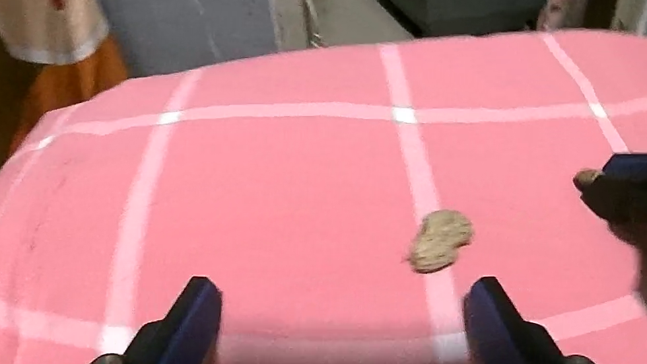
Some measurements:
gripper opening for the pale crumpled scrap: 0.6 inches
